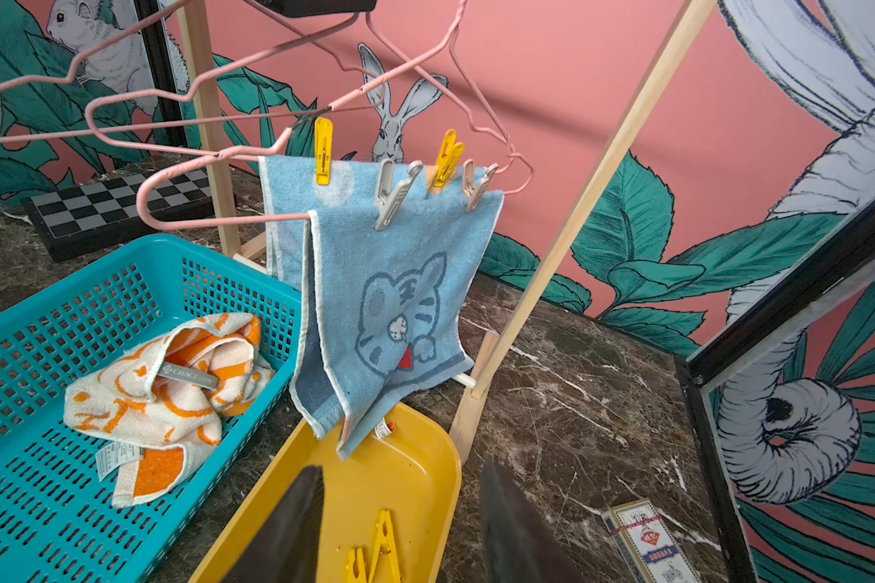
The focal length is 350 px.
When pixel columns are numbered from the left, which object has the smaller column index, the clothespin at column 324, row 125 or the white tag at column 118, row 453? the white tag
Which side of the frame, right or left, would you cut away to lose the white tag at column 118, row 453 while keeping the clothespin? left
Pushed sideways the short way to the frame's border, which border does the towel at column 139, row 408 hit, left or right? left
